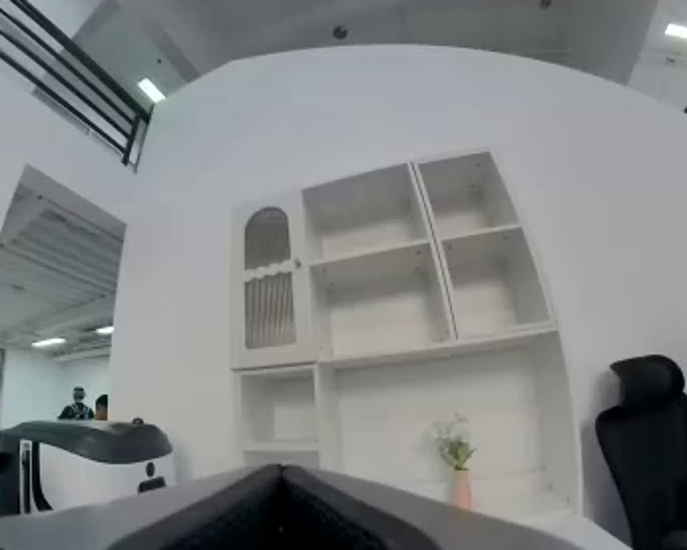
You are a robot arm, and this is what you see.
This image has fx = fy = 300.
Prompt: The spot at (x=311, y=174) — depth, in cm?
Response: 147 centimeters

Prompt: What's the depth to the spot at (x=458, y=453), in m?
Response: 0.77 meters

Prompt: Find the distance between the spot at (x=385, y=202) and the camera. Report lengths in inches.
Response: 49 inches

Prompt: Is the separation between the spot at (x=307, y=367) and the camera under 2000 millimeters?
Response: yes

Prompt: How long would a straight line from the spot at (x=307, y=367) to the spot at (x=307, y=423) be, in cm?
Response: 32 centimeters

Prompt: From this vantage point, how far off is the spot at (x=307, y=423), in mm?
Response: 1038 millimeters

